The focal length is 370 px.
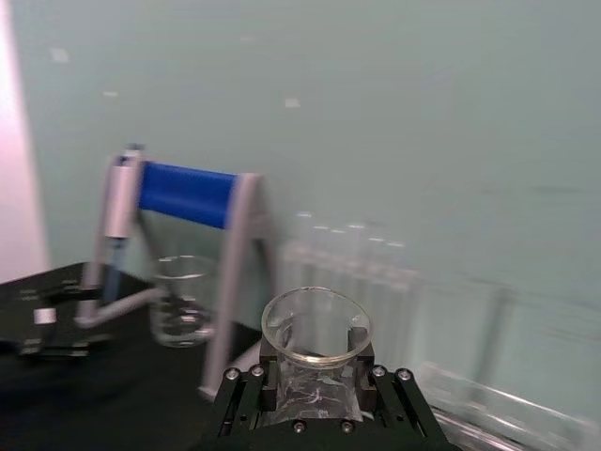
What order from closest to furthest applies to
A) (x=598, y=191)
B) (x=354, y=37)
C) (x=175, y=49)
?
(x=598, y=191)
(x=354, y=37)
(x=175, y=49)

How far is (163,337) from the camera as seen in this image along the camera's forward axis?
55.4 centimetres

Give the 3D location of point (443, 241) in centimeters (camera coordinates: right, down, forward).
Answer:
(16.3, 1.7, 41.4)

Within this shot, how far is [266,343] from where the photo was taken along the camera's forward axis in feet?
0.488

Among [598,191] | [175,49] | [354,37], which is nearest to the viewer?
[598,191]

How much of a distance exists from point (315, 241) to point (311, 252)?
0.050 ft

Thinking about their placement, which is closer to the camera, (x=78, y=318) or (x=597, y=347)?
(x=597, y=347)

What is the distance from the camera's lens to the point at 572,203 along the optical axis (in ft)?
1.117

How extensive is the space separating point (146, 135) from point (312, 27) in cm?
38.2

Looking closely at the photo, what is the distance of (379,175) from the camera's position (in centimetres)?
44.1

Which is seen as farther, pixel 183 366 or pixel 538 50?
pixel 183 366

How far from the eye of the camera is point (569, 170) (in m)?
0.337

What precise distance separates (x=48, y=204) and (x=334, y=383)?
1.076 metres

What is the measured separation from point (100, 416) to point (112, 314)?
0.235 metres

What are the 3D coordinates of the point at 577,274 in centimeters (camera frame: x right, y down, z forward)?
(26.8, 4.7, 35.0)

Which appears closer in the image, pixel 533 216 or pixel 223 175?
pixel 533 216

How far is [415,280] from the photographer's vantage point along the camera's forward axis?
17.41 inches

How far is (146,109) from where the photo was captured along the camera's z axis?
2.164 feet

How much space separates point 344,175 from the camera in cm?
46.7

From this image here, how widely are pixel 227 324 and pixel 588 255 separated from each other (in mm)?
382

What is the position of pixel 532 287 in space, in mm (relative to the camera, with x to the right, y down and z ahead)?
(239, 64, 374)

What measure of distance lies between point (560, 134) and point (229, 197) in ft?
1.142

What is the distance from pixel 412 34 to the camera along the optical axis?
0.386 m
